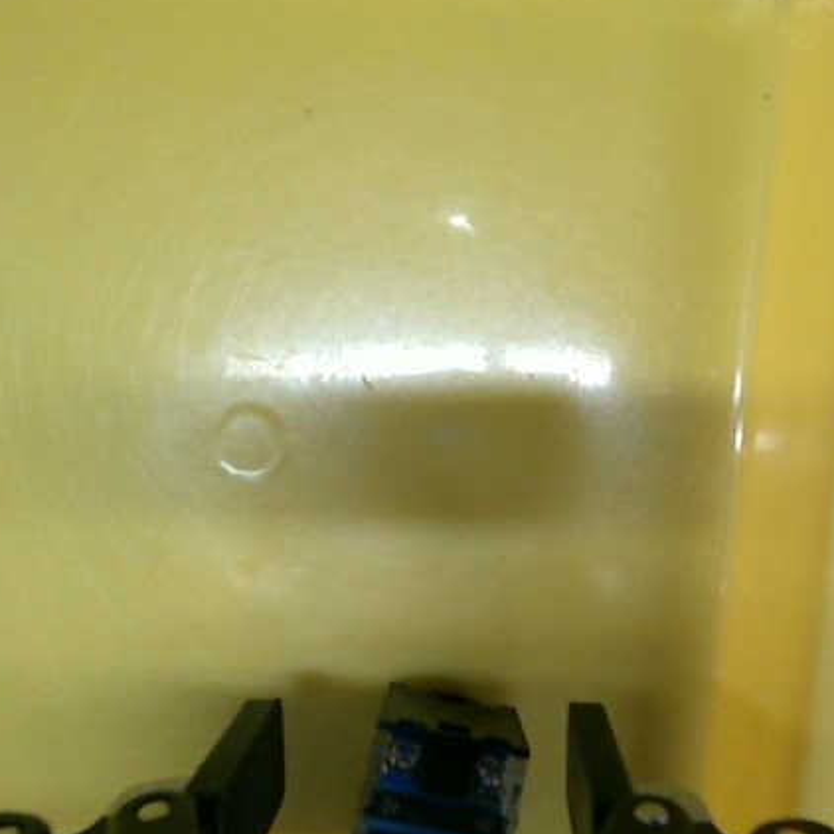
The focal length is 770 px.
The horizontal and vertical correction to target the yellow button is 0.2 centimeters to the right and 0.1 centimeters down.
